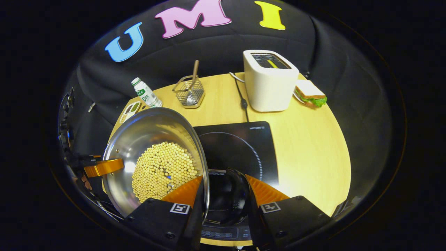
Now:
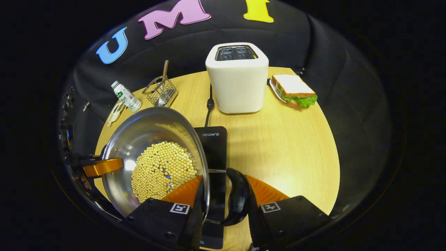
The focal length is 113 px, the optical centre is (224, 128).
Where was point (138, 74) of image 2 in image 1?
[155, 74]
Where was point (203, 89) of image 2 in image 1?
[231, 90]
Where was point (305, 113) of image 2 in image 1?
[318, 111]
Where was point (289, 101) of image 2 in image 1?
[307, 102]
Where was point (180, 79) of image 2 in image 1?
[203, 80]
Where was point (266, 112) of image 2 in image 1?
[288, 111]
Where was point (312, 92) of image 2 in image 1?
[323, 94]
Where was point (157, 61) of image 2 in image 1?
[175, 61]
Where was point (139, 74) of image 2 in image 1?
[155, 74]
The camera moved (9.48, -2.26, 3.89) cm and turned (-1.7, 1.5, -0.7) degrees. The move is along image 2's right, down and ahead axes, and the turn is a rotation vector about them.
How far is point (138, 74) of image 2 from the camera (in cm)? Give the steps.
Same point in image 1: (155, 74)
Lens distortion: too large to triangulate
Depth ≈ 51.2 cm
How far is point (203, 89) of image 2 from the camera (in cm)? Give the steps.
Same point in image 1: (231, 90)
Lens distortion: too large to triangulate
Depth ≈ 39.4 cm
